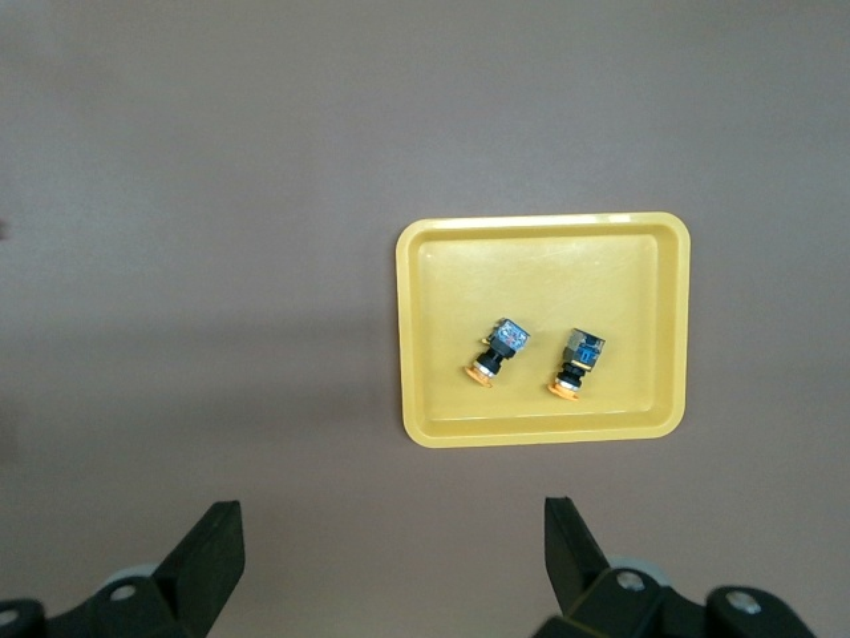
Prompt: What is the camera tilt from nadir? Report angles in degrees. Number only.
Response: 8

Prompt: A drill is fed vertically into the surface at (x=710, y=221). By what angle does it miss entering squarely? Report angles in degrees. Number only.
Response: 0

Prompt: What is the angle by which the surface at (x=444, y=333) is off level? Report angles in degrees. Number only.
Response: 1

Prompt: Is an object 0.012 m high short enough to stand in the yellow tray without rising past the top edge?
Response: Yes.

